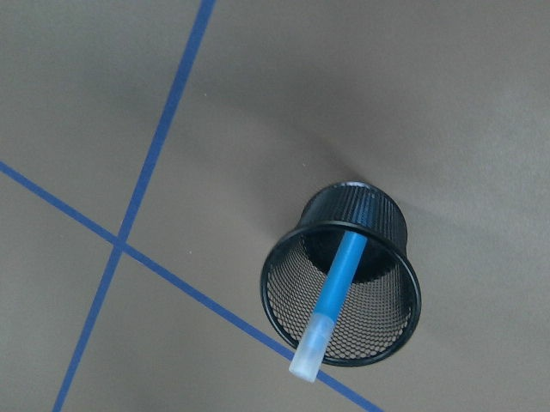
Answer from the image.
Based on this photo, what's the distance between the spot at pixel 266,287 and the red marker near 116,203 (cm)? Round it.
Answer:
not visible
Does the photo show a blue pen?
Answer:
yes
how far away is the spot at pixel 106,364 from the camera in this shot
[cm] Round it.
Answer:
44 cm
